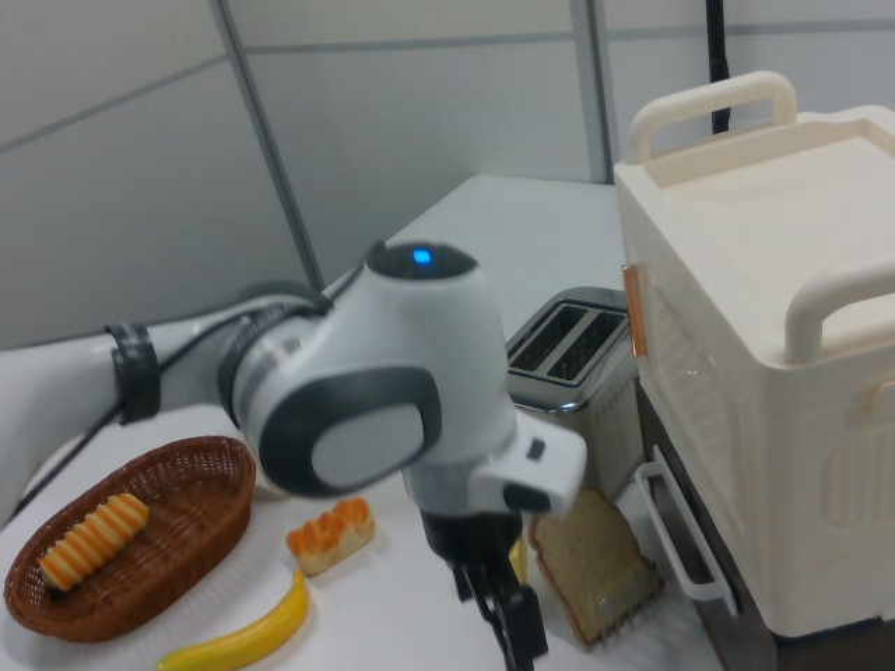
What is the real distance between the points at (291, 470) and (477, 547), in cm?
17.2
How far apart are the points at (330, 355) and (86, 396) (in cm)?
16.1
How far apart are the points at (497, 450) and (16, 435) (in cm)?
28.6
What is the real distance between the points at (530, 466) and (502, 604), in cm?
10.8
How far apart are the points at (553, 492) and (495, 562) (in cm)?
9.4
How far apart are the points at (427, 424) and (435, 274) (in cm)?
9.1
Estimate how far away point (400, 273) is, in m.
0.507
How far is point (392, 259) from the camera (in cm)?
52.5
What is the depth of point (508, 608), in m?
0.596
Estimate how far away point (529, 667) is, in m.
0.651
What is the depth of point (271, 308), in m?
0.566
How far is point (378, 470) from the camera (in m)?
0.508
